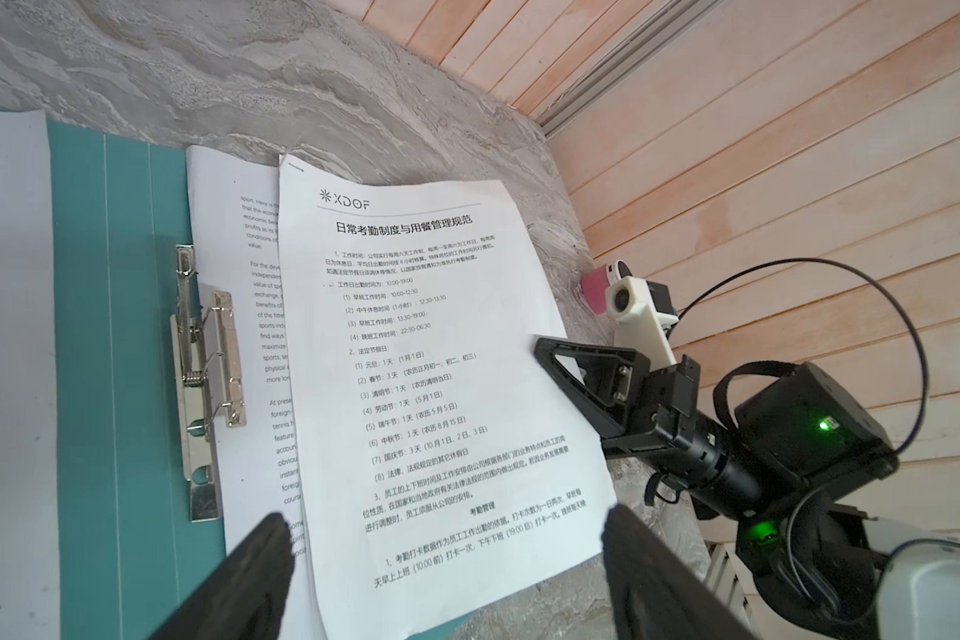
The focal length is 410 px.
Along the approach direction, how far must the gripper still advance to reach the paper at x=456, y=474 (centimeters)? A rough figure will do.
14 centimeters
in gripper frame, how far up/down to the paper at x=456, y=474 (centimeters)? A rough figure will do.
down by 15 centimeters
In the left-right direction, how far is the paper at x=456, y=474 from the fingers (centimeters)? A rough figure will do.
right by 1 centimeter
